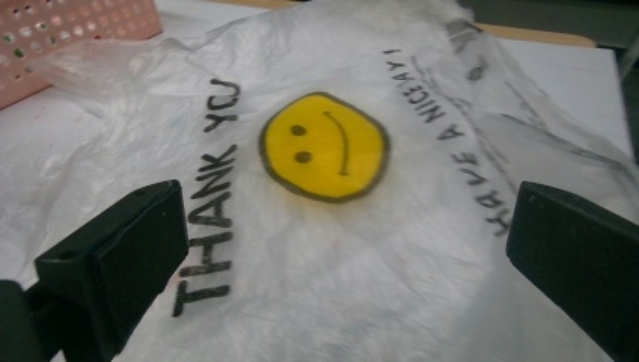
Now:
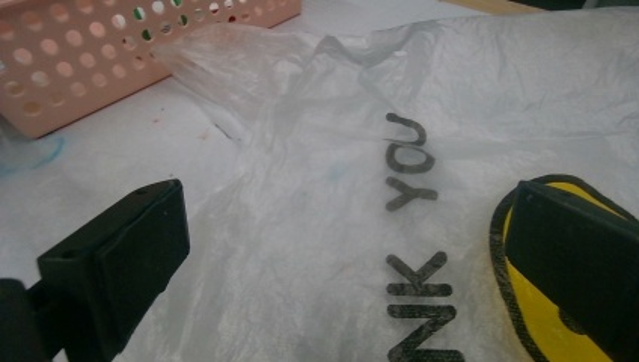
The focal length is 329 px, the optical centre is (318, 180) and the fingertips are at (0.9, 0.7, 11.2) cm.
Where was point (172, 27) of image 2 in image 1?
[42, 47]
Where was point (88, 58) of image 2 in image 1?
out of view
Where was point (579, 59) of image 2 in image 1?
[332, 27]
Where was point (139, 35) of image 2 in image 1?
[11, 54]
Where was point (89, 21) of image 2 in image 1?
out of view
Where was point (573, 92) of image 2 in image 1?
[331, 47]
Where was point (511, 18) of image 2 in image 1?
[291, 8]
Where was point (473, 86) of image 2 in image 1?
[270, 54]
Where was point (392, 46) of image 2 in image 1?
[215, 37]
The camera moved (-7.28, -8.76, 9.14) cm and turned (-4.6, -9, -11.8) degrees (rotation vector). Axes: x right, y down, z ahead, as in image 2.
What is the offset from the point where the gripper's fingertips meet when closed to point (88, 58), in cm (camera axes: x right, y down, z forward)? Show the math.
Same point in image 1: out of view, so can't triangulate
Depth by eye ≈ 21.8 cm
Right of the camera ≈ -15.5 cm
Down from the camera ≈ -8.2 cm
From the fingertips = (right, down, depth) − fingertips = (-15.5, -8.2, 21.8) − (0.9, 0.7, 11.2) = (-16.4, -8.9, 10.6) cm
Between the fingers? no
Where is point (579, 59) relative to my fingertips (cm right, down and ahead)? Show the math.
Same point in image 1: (332, 27)
Lens distortion: small
Without the rotation = (332, 27) rotated by (4.6, 9, 11.8) degrees = (422, 1)
Parallax in x = 422 − 579 = -157 px
Pixels from centre = 422 − 318 = 104 px
Depth = (focal length × move right − pixels from centre × move ahead) / parallax = (329 × (-7.28) − 104 × 9.14) / (-157) = (-2395.12 − 950.56) / (-157) = -3345.68 / (-157) = 21.3 cm
Right of the camera ≈ 17.1 cm
Down from the camera ≈ -7.9 cm
From the fingertips = (right, down, depth) − fingertips = (17.1, -7.9, 21.3) − (0.9, 0.7, 11.2) = (16.2, -8.6, 10.1) cm
Between the fingers? no
